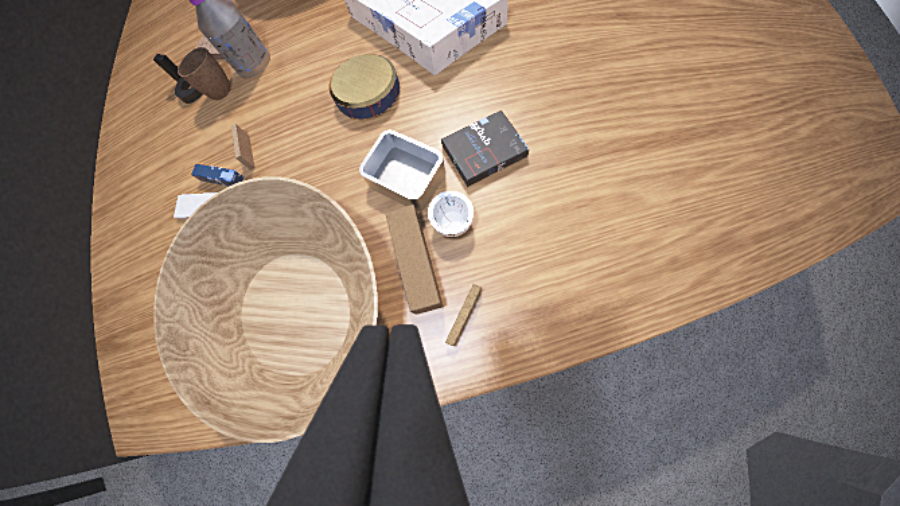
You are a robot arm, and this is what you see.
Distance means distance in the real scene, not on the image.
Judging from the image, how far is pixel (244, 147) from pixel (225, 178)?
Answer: 5 cm
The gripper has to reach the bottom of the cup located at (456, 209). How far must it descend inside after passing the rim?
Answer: 3 cm
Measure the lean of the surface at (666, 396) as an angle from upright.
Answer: 90 degrees
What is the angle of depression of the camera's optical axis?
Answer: 77 degrees
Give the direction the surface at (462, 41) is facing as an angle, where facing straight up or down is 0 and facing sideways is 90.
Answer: 90 degrees
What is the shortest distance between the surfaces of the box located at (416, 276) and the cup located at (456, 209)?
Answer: 1 cm
